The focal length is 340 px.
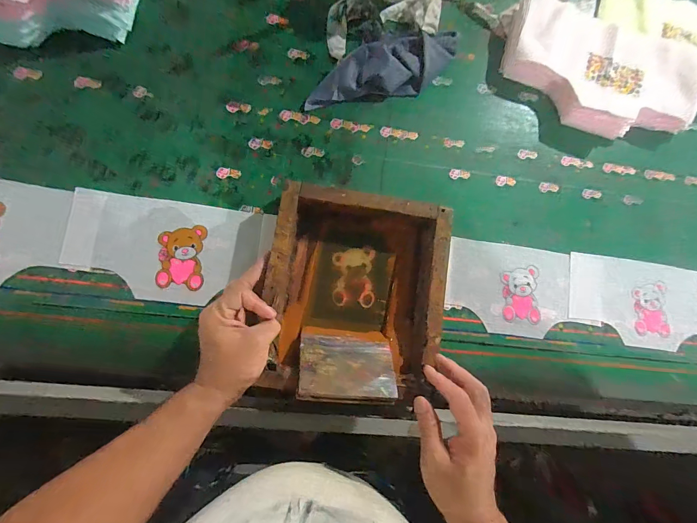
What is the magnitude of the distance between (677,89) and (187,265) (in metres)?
0.840

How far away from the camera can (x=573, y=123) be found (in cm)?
56.0

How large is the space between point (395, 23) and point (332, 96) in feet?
0.571

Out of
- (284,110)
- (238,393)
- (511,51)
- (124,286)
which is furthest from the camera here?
(511,51)

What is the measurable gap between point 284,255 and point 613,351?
0.533 metres

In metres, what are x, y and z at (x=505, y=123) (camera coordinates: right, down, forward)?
(0.262, -0.230, 0.564)

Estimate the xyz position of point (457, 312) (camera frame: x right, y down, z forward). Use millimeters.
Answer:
(162, 76, 504)

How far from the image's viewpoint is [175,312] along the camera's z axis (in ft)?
1.498

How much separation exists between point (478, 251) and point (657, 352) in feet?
1.105

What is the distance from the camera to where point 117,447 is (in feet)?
1.063

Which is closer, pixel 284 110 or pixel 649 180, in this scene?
pixel 284 110

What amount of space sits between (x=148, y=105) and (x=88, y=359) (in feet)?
1.184

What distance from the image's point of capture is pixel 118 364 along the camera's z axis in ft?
1.469

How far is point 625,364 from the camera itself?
1.766 feet

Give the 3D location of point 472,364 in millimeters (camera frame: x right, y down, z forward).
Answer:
(242, 202, 658)

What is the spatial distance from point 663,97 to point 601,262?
0.303 meters

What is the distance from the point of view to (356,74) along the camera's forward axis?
517 mm

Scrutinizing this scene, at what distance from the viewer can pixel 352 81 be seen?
0.518 m

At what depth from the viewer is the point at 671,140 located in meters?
0.603

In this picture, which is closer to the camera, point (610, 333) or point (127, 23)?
point (127, 23)

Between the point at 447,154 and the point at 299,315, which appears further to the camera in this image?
the point at 447,154

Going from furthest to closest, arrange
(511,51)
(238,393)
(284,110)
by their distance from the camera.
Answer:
(511,51), (284,110), (238,393)

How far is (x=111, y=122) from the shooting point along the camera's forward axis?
47.7cm
